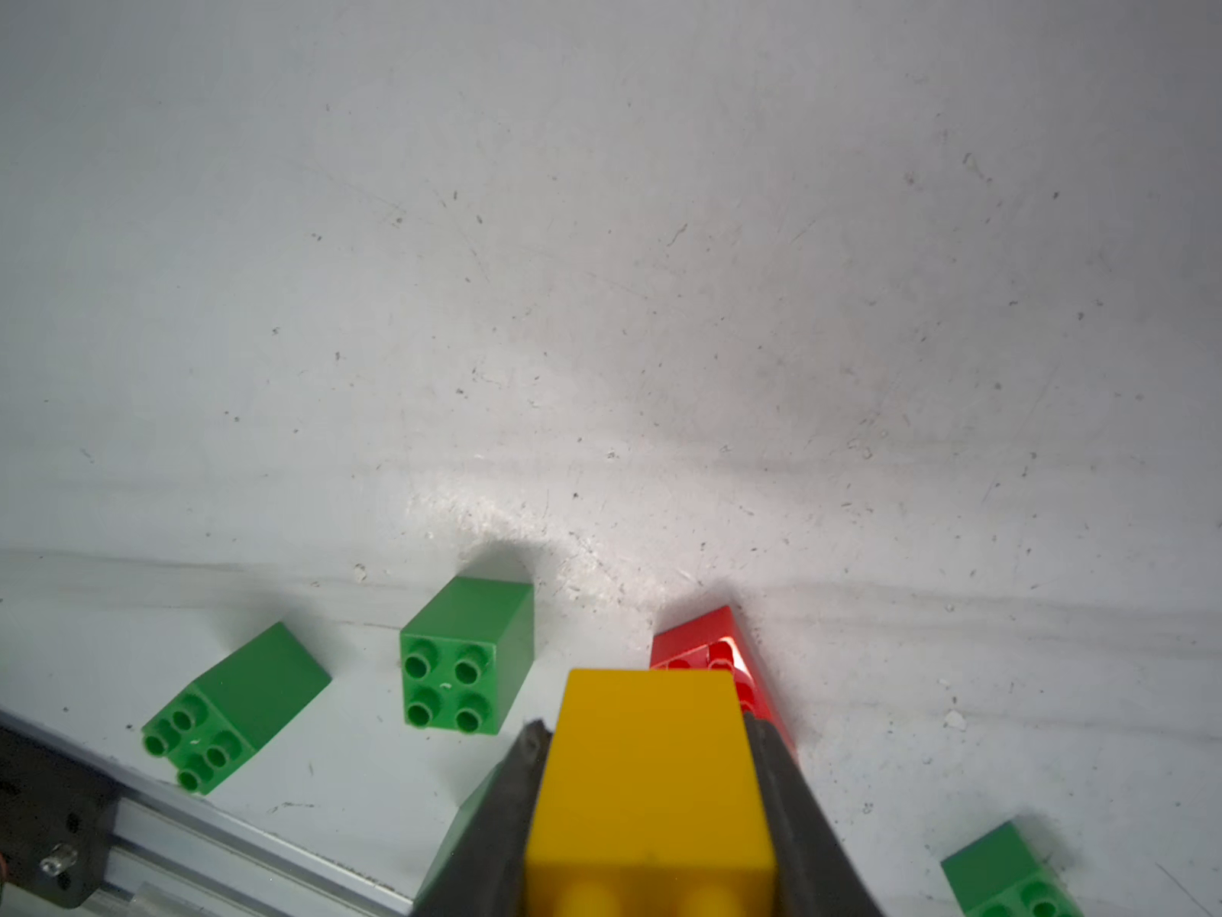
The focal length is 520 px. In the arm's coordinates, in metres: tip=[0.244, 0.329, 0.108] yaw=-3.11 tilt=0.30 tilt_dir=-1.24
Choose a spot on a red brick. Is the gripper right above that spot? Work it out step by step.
Red brick: pixel (718, 652)
Where the gripper would land: (677, 561)
Gap right in the picture: about 0.015 m
Gap up in the picture: about -0.024 m
Picture right, in the arm's axes = (cos(yaw), sin(yaw)) = (cos(-3.11), sin(-3.11)) = (-1.000, -0.032)
Picture up, in the arm's axes = (-sin(yaw), cos(yaw)) = (0.032, -1.000)
Move = gap right * picture right + gap up * picture up = 0.015 * (-1.000, -0.032) + (-0.024) * (0.032, -1.000) = (-0.016, 0.024) m
New position = tip + move = (0.244, 0.329) + (-0.016, 0.024) = (0.228, 0.353) m
Distance to move = sqrt((-0.016)^2 + 0.024^2) = 0.029 m
Lined up (within 0.02 m)? 0.029 >= 0.02, so no
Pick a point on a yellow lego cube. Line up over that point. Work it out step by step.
Yellow lego cube: pixel (651, 785)
Where the gripper would land: (677, 561)
Gap right in the picture: about 0.001 m
Gap up in the picture: about 0.011 m, ignoring height (the point only appears below the landing spot because of the viewpoint)
Picture right, in the arm's axes = (cos(yaw), sin(yaw)) = (cos(-3.11), sin(-3.11)) = (-1.000, -0.032)
Picture up, in the arm's axes = (-sin(yaw), cos(yaw)) = (0.032, -1.000)
Move = gap right * picture right + gap up * picture up = 0.001 * (-1.000, -0.032) + 0.011 * (0.032, -1.000) = (-0.001, -0.011) m
New position = tip + move = (0.244, 0.329) + (-0.001, -0.011) = (0.243, 0.318) m
Distance to move = sqrt((-0.001)^2 + (-0.011)^2) = 0.011 m
Already lined up (within 0.02 m)? 0.011 < 0.02, so yes
